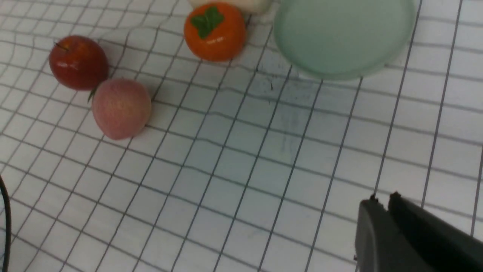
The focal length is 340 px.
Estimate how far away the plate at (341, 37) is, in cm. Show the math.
Physical size ≈ 17.5 cm
Opposite edges: (274, 39), (409, 39)
Size in pixels = 409 - 274 = 135 px
Distance from the camera = focal length * physical size / size in pixels = 340 * 17.5 / 135 = 44.1 cm
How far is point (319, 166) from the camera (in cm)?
40.8
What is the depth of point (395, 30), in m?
0.45
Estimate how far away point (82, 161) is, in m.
0.50
